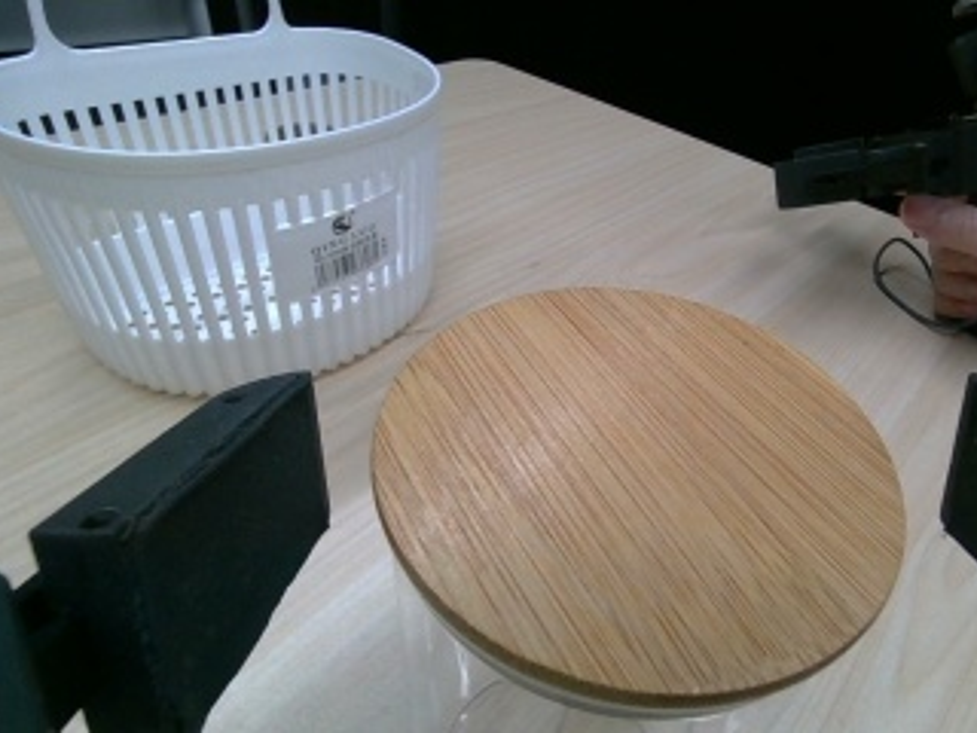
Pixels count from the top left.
The round bamboo lid near (602, 401) is roughly 6.5 cm across.
The z-distance from the camera to the white slatted basket near (209, 230) is 20.4 cm.
The round bamboo lid near (602, 401) lies at roughly 9.1 cm from the camera.
